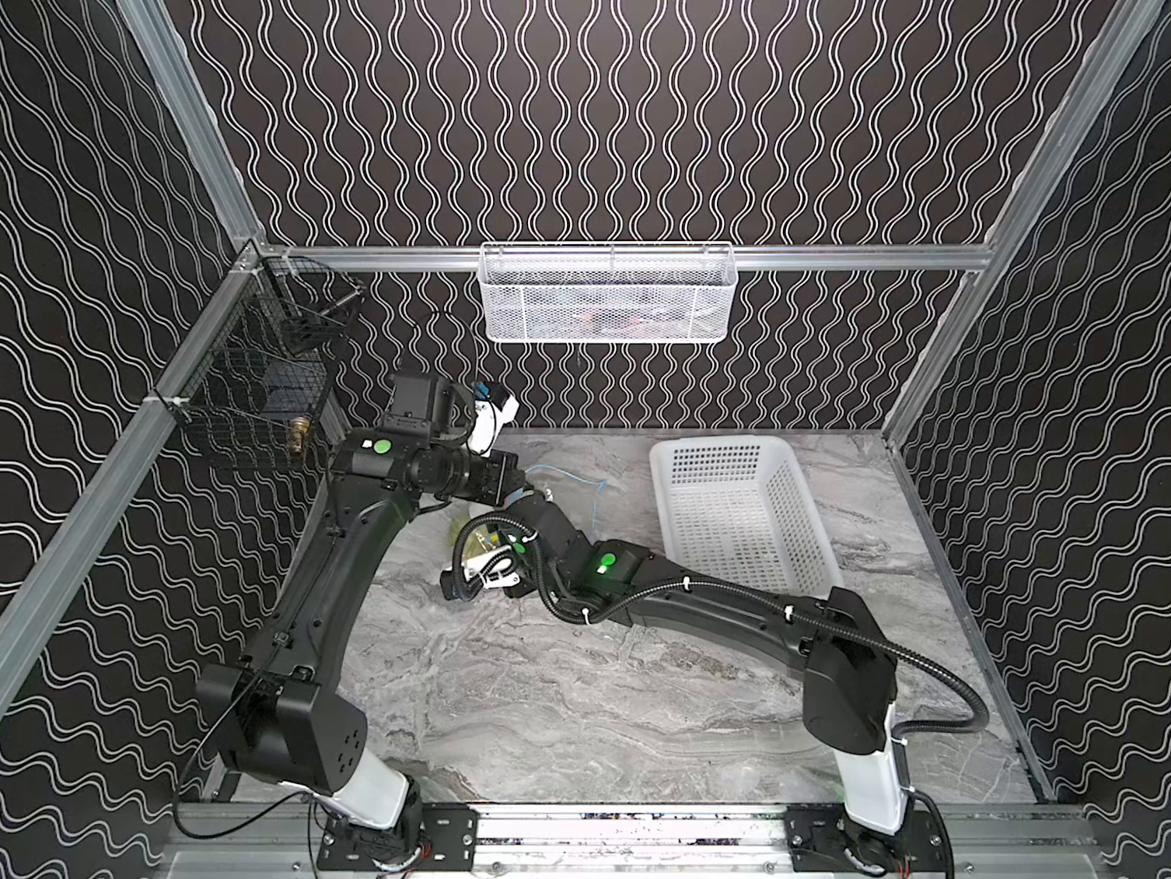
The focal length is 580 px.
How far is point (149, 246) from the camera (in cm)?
72.6
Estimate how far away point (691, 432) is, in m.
1.272
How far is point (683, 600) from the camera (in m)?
0.553
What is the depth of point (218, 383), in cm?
88.8
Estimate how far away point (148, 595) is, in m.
0.724
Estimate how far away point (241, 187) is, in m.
0.873
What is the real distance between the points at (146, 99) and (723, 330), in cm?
83.9
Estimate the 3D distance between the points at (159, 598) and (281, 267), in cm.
53.6
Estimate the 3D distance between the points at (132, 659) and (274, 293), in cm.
59.0
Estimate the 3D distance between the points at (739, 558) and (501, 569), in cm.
50.1
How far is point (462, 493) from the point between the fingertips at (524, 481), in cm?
12.8
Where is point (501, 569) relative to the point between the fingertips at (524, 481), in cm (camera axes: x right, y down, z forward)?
-1.8, 10.6, -8.7
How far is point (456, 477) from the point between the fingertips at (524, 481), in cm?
14.9
